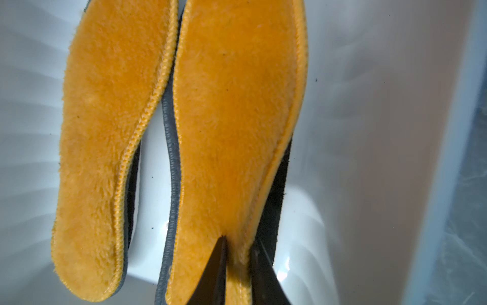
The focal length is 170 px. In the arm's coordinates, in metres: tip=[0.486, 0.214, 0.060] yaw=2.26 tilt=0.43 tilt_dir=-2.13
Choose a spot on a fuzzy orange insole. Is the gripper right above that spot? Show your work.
Fuzzy orange insole: pixel (241, 67)
Where the gripper would land: (239, 247)
Error right in the image ≈ 0.000 m
Error up in the image ≈ 0.091 m
Image right, in the arm's axes = (cos(yaw), sin(yaw)) = (cos(2.26), sin(2.26)) = (-0.636, 0.772)
Image up, in the arm's axes = (-sin(yaw), cos(yaw)) = (-0.772, -0.636)
Move = error right × image right + error up × image up = 0.000 × (-0.636, 0.772) + 0.091 × (-0.772, -0.636) = (-0.070, -0.058) m
New position = tip + move = (0.486, 0.214) + (-0.070, -0.058) = (0.416, 0.156) m
Distance to move = √((-0.070)² + (-0.058)²) = 0.091 m
Lined up (within 0.02 m)? 0.091 ≥ 0.02, so no
